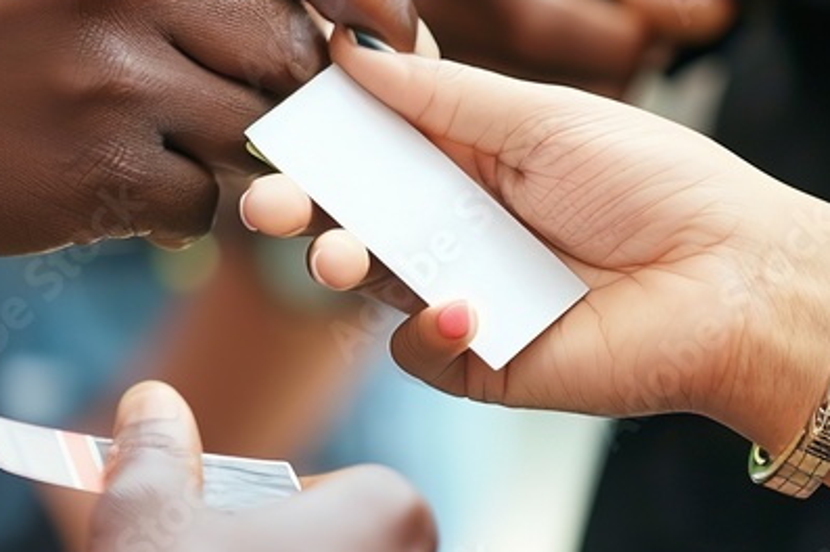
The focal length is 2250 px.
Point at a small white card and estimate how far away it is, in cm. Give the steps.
Location: (417, 210)
Edges: (283, 101), (550, 323)
Apparent size = sqrt((550 - 283)^2 + (323 - 101)^2) = 347 px
Real size: about 7.6 cm
Distance from the camera = focal length * real size / apparent size = 2250 * 7.6 / 347 = 49.3 cm
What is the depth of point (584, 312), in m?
0.504
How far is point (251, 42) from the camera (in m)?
0.462
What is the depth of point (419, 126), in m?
0.503
